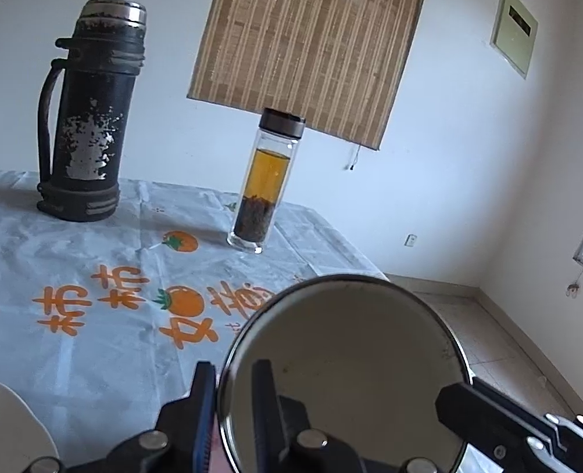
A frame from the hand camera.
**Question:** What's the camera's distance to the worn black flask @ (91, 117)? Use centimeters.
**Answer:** I'd say 40.6 centimeters.

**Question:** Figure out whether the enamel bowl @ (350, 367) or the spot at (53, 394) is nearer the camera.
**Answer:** The enamel bowl @ (350, 367) is closer.

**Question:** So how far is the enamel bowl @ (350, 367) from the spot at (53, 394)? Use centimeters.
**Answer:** Straight line: 22.1 centimeters.

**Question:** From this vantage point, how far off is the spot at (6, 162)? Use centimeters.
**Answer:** Close to 137.5 centimeters.

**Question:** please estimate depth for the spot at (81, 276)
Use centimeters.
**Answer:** It's roughly 34.6 centimeters from the lens.

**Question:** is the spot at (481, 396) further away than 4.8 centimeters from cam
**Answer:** yes

